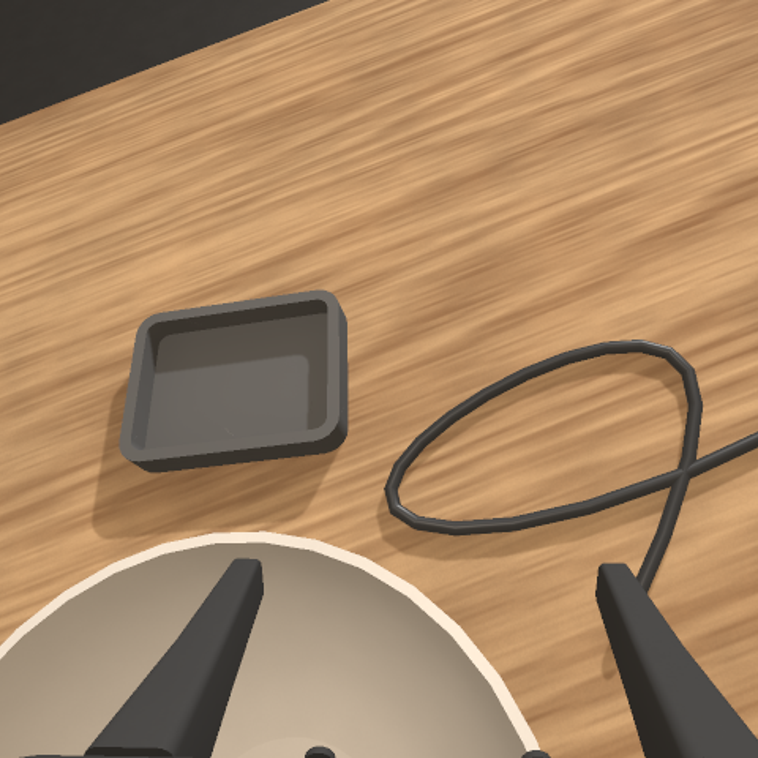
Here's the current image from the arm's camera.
For a straight-on approach to the tray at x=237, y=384, shift the end effector 0.082 metres to the left and 0.004 metres up.
For a straight-on approach to the point at x=406, y=247, shift the end effector 0.011 metres to the left and 0.055 metres up.
For a straight-on approach to the point at x=318, y=705, shift the end effector 0.036 metres to the left and 0.071 metres down.
